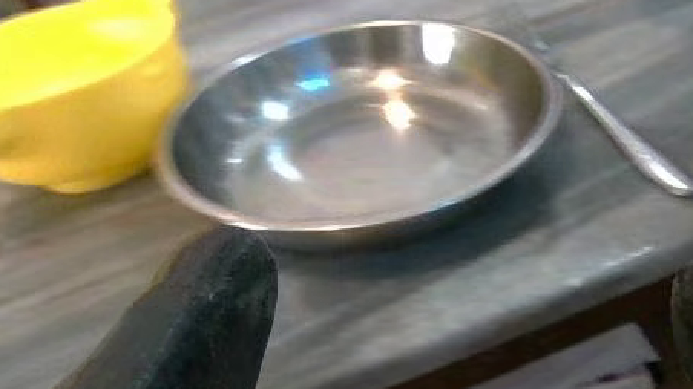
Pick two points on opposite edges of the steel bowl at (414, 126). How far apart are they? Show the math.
Physical span ≈ 15.6 cm
Opposite edges: (158, 161), (560, 107)
Span in pixels = √((560 − 158)² + (161 − 107)²) = 406 px
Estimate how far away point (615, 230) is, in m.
0.235
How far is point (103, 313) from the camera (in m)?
0.227
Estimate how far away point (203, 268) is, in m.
0.082
